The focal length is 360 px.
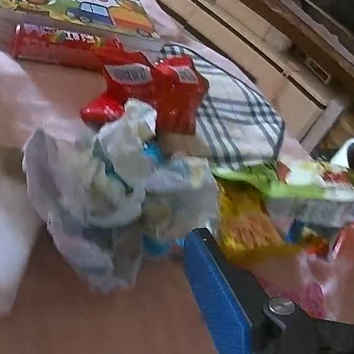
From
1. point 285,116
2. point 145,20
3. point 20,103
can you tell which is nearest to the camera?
point 20,103

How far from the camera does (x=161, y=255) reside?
0.20 metres

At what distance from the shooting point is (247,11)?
1170 millimetres

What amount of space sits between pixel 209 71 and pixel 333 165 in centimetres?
19.9

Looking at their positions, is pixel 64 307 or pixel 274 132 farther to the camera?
pixel 274 132

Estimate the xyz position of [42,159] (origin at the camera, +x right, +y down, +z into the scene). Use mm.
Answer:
(-54, -7, 139)

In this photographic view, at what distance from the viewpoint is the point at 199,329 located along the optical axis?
0.625ft

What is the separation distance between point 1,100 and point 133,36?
0.471ft

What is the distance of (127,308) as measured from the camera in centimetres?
17.9

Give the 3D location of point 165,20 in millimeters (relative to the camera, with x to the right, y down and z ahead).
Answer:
(-7, -200, 438)

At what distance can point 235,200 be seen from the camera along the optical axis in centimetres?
21.2

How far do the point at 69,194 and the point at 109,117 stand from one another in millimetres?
115

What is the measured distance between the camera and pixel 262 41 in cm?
118.0

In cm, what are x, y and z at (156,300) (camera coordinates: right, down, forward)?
(-0.8, 6.7, 19.0)

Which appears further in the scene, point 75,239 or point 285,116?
point 285,116

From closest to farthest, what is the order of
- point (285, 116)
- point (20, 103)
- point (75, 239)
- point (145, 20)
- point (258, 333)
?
point (258, 333) → point (75, 239) → point (20, 103) → point (145, 20) → point (285, 116)

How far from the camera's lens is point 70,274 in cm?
17.5

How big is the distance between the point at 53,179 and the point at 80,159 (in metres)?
0.01

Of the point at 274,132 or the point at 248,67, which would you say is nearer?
the point at 274,132

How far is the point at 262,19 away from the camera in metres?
1.15

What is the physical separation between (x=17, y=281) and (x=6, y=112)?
133mm

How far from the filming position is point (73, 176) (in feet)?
0.47

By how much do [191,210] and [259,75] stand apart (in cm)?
111.0
